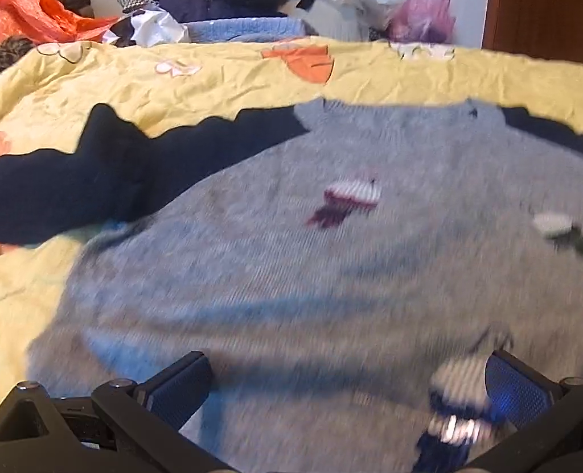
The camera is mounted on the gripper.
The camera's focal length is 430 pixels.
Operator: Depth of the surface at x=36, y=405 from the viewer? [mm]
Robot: It's roughly 79 millimetres from the lens.
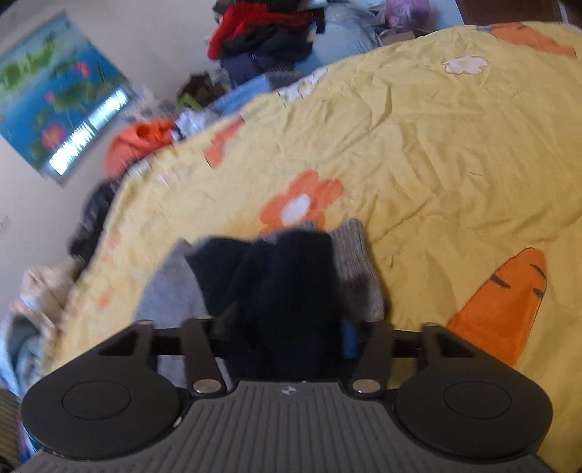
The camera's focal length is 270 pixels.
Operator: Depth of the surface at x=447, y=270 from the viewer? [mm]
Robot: It's roughly 137 millimetres from the lens.
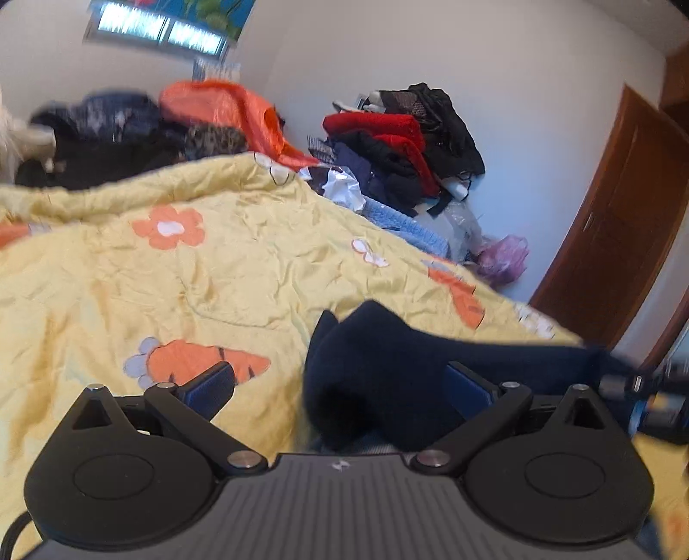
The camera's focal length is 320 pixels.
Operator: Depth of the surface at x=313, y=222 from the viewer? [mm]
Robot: It's roughly 491 millimetres from the lens.
